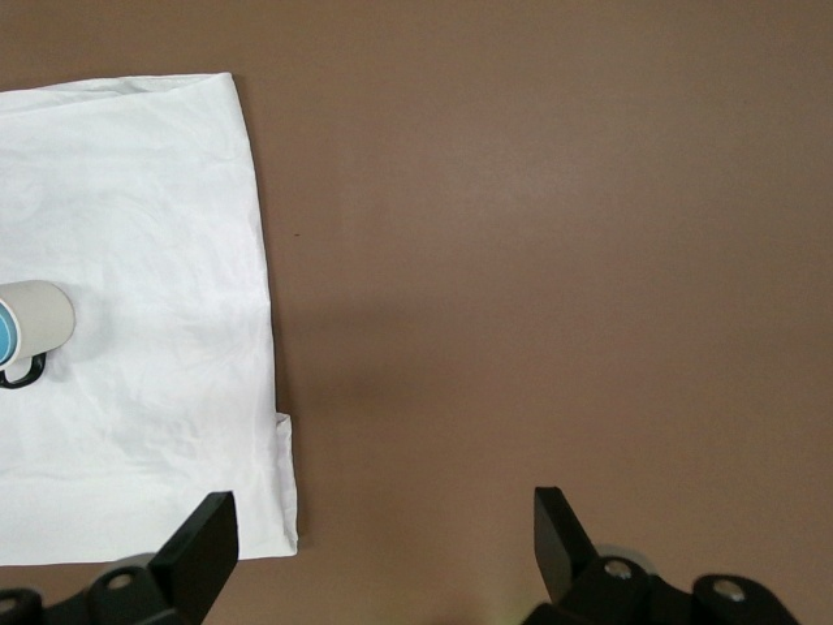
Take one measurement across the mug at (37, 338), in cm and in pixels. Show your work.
Actual span ≈ 12.1 cm
Edges: (37, 280), (37, 379)
Apparent span = 379 - 280 = 99 px
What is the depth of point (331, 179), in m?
0.60
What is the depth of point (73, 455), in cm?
64.0
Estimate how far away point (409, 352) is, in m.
0.63
